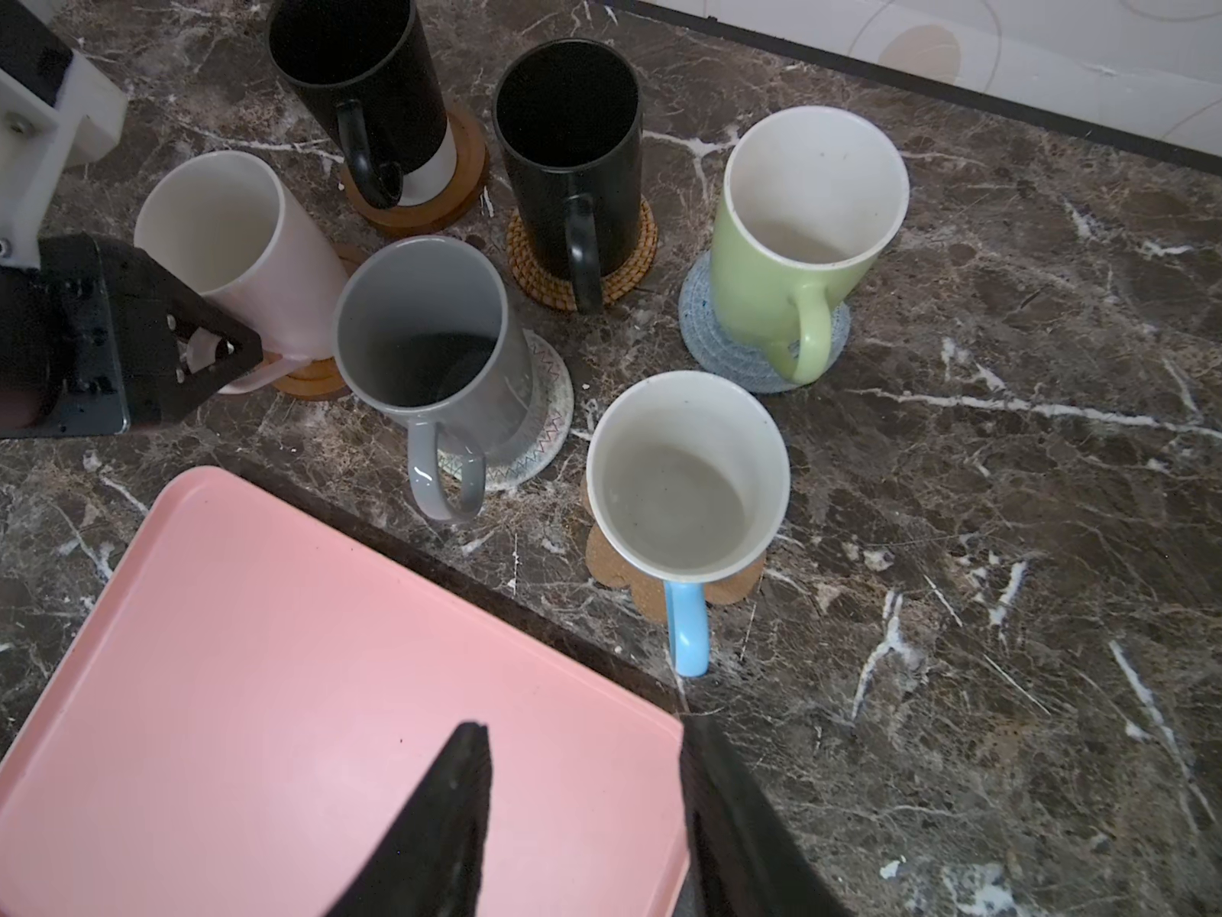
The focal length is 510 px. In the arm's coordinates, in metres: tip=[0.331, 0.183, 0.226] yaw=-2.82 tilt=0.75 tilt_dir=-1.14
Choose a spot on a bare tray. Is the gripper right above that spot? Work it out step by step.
Bare tray: pixel (234, 675)
Where the gripper would land: (618, 655)
Offset right in the image: about -0.237 m
Offset up in the image: about -0.011 m
Image right, in the arm's axes = (cos(yaw), sin(yaw)) = (cos(-2.82), sin(-2.82)) = (-0.949, -0.316)
Image up, in the arm's axes = (-sin(yaw), cos(yaw)) = (0.316, -0.949)
Move = offset right * image right + offset up * image up = -0.237 * (-0.949, -0.316) + (-0.011) * (0.316, -0.949) = (0.221, 0.085) m
New position = tip + move = (0.331, 0.183) + (0.221, 0.085) = (0.552, 0.268) m
Distance to move = sqrt(0.221^2 + 0.085^2) = 0.237 m
Lined up (within 0.02 m)? 0.237 >= 0.02, so no
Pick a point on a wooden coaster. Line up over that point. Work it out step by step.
Wooden coaster: pixel (312, 380)
Where the gripper would land: (618, 655)
Offset right in the image: about -0.203 m
Offset up in the image: about 0.165 m
Image right, in the arm's axes = (cos(yaw), sin(yaw)) = (cos(-2.82), sin(-2.82)) = (-0.949, -0.316)
Image up, in the arm's axes = (-sin(yaw), cos(yaw)) = (0.316, -0.949)
Move = offset right * image right + offset up * image up = -0.203 * (-0.949, -0.316) + 0.165 * (0.316, -0.949) = (0.245, -0.092) m
New position = tip + move = (0.331, 0.183) + (0.245, -0.092) = (0.576, 0.091) m
Distance to move = sqrt(0.245^2 + (-0.092)^2) = 0.262 m
Lined up already (within 0.02 m)? 0.262 >= 0.02, so no
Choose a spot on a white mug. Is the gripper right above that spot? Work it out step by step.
White mug: pixel (226, 238)
Where the gripper would land: (618, 655)
Offset right in the image: about -0.222 m
Offset up in the image: about 0.222 m
Image right, in the arm's axes = (cos(yaw), sin(yaw)) = (cos(-2.82), sin(-2.82)) = (-0.949, -0.316)
Image up, in the arm's axes = (-sin(yaw), cos(yaw)) = (0.316, -0.949)
Move = offset right * image right + offset up * image up = -0.222 * (-0.949, -0.316) + 0.222 * (0.316, -0.949) = (0.281, -0.141) m
New position = tip + move = (0.331, 0.183) + (0.281, -0.141) = (0.612, 0.042) m
Distance to move = sqrt(0.281^2 + (-0.141)^2) = 0.314 m
Lined up (within 0.02 m)? 0.314 >= 0.02, so no
